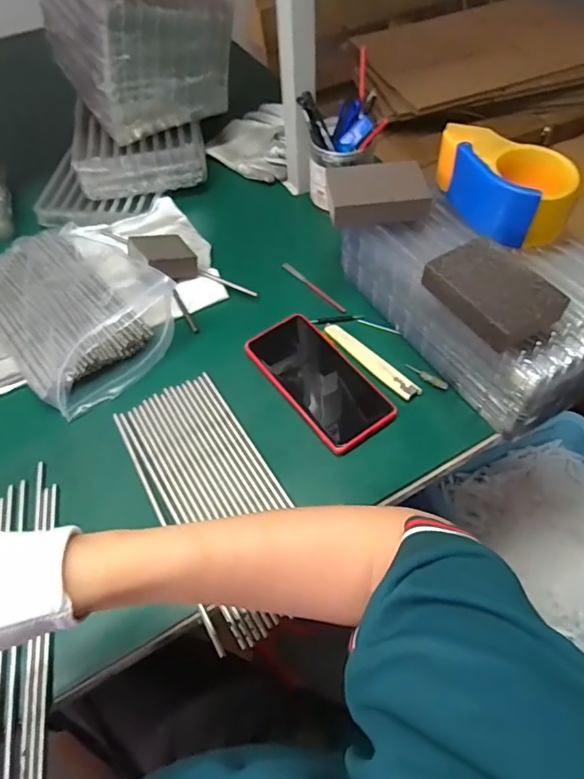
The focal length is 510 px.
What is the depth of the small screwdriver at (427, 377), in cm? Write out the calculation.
Edges: (406, 364), (449, 388)
Physical size across the line of sight ~ 5.0 cm
Size in pixels = sqrt((449 - 406)**2 + (388 - 364)**2) = 49 px
Depth = focal length * physical size / size in pixels = 510 * 5.0 / 49 = 52.0 cm
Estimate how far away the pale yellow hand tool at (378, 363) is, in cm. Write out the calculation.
Edges: (325, 326), (415, 396)
Physical size across the line of sight ~ 11.9 cm
Size in pixels = sqrt((415 - 325)**2 + (396 - 326)**2) = 114 px
Depth = focal length * physical size / size in pixels = 510 * 11.9 / 114 = 53.2 cm
